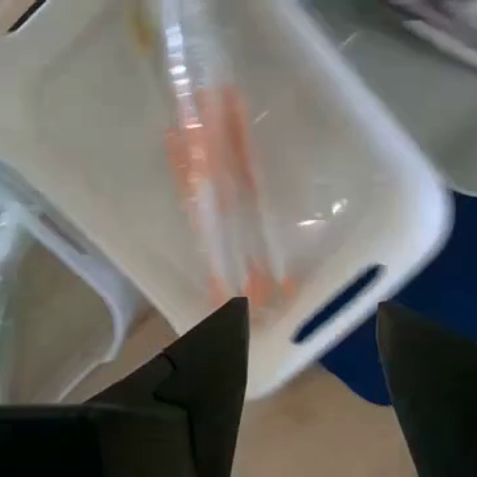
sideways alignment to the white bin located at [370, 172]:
right: 4.4 centimeters
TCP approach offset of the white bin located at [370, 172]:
15.0 centimeters
